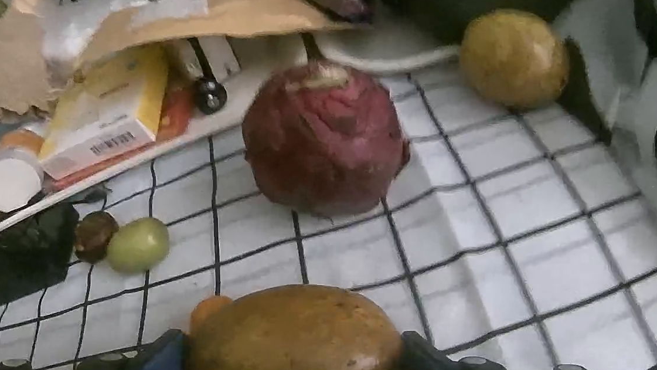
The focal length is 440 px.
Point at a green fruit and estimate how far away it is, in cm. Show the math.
Position in the image: (137, 248)
Edge pixels: (130, 222), (146, 271)
Size in the image = √((146 - 130)² + (271 - 222)²) = 52 px
Actual size ≈ 2.9 cm
Distance = focal length × actual size / size in the image = 440 × 2.9 / 52 = 24.5 cm
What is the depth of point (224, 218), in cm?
25.0
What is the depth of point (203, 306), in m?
0.188
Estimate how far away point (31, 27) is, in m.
0.352
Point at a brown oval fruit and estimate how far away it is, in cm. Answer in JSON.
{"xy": [299, 352], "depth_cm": 12.1}
